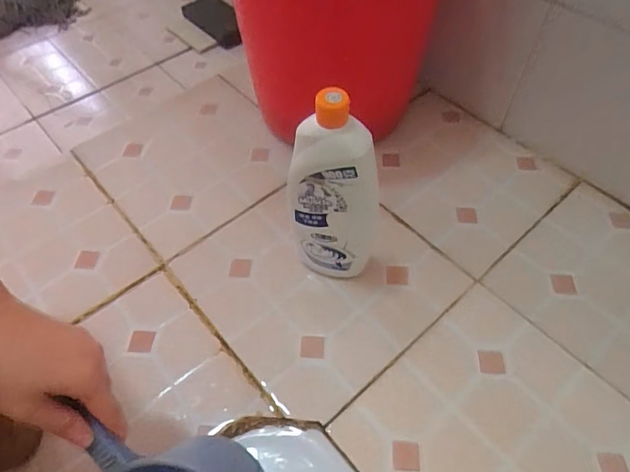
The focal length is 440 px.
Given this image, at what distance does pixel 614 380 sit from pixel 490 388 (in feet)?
0.46

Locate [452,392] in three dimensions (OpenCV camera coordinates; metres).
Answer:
(0.155, 0.177, 0.503)

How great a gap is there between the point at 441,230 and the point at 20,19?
1.24m

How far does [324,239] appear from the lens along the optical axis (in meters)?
0.54

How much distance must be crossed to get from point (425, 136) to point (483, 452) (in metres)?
0.47

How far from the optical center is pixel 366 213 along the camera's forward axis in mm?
489

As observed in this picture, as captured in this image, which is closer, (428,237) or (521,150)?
(428,237)

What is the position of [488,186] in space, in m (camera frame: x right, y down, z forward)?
(0.260, -0.074, 0.664)

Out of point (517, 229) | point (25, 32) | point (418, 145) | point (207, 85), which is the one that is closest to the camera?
point (517, 229)

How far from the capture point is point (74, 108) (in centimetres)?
98.4

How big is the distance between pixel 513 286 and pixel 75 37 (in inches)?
46.67

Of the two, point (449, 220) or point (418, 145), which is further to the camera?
point (418, 145)

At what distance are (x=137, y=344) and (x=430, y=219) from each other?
0.43m

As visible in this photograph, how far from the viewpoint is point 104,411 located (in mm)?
337

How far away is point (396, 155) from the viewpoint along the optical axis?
714mm

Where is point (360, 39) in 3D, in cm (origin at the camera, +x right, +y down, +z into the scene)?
(7.7, -33.7, 76.1)

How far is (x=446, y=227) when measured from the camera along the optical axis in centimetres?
63.6

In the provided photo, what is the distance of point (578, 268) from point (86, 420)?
58.7 centimetres

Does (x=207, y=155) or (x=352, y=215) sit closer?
(x=352, y=215)

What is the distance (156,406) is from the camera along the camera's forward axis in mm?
504

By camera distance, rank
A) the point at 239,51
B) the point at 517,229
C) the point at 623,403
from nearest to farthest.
the point at 623,403, the point at 517,229, the point at 239,51

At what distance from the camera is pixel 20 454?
0.45 m

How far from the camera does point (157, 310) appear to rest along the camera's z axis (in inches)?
22.53
